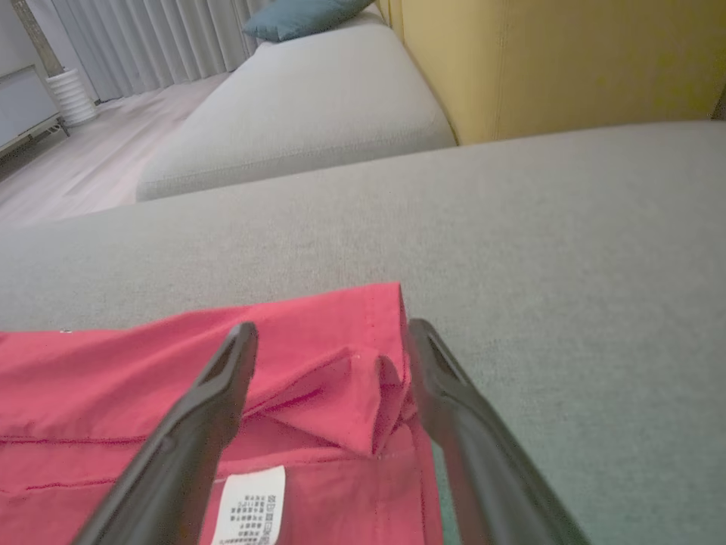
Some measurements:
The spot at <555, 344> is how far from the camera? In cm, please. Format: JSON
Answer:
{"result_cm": 19.5}
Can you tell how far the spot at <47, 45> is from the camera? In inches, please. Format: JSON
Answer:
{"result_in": 103.8}
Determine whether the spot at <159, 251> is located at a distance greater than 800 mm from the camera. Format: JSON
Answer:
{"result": false}
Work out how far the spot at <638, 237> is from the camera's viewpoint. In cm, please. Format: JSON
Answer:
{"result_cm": 25.0}
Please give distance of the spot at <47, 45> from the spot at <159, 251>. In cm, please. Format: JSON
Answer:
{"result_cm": 363.3}
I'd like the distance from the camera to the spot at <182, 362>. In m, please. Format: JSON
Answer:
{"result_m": 0.187}
